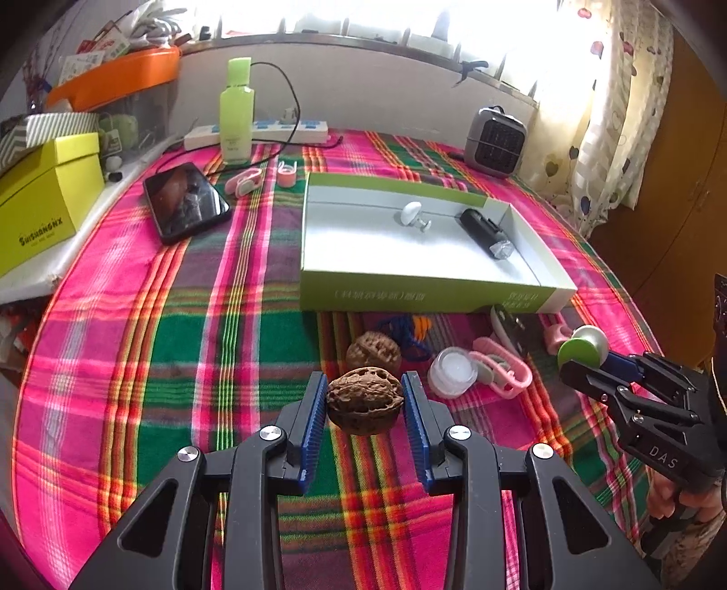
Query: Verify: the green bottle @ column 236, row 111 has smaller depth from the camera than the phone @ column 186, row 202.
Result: No
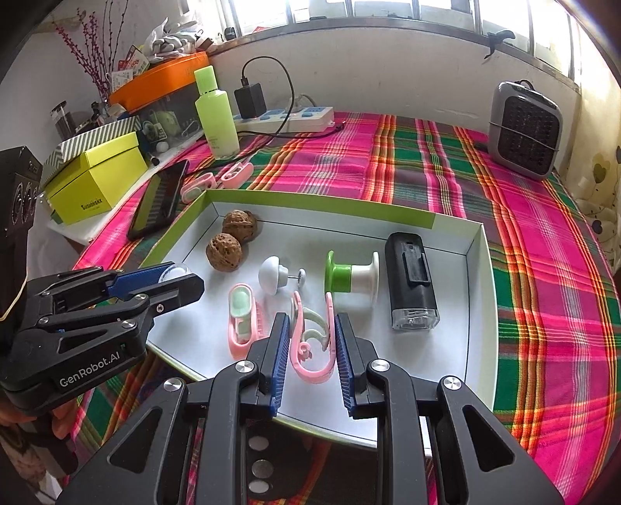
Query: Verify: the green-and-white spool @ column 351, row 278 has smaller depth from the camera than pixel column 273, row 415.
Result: No
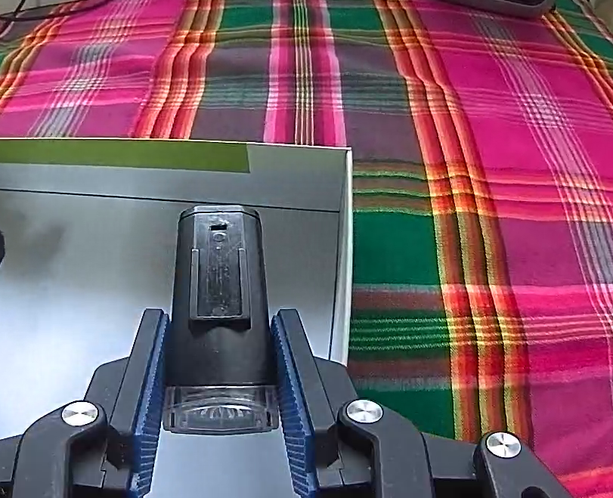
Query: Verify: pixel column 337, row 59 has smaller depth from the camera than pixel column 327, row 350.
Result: No
